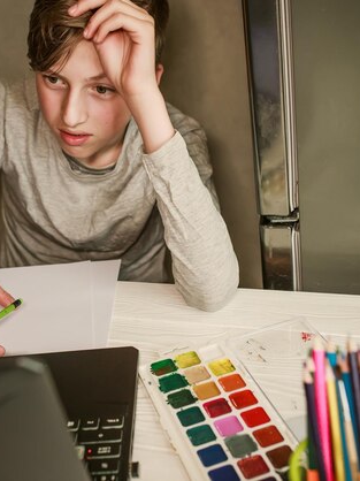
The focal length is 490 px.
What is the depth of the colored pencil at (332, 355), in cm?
35.6
